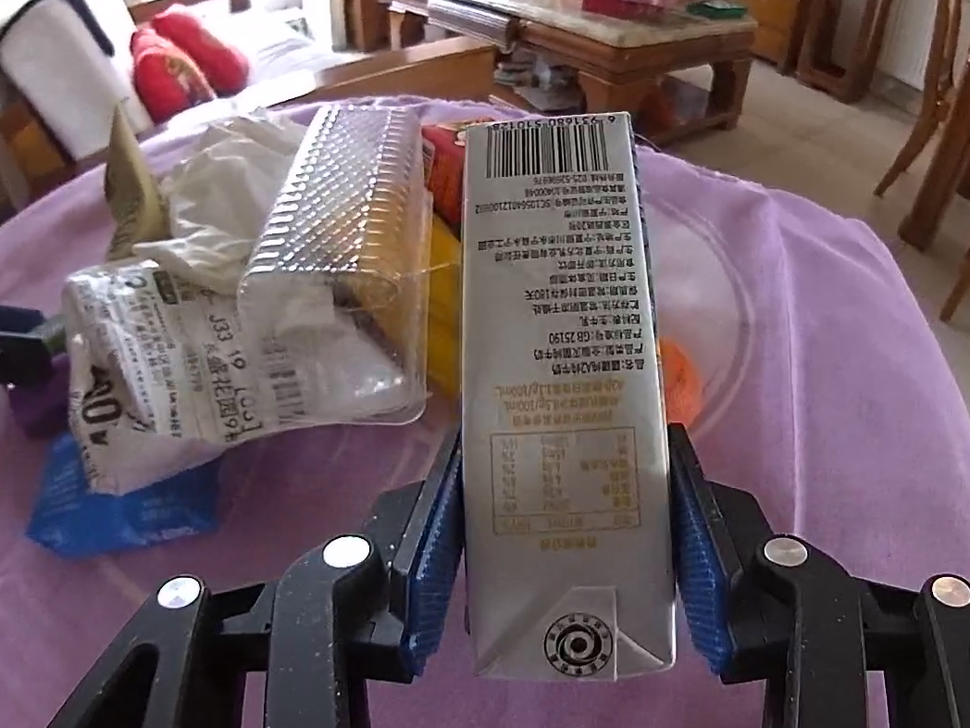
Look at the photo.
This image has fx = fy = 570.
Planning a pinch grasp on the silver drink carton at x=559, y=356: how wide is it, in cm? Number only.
3.3
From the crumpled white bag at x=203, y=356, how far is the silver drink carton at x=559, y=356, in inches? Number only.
3.9
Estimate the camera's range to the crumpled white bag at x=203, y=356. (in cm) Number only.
12.7
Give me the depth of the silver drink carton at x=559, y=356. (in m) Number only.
0.092
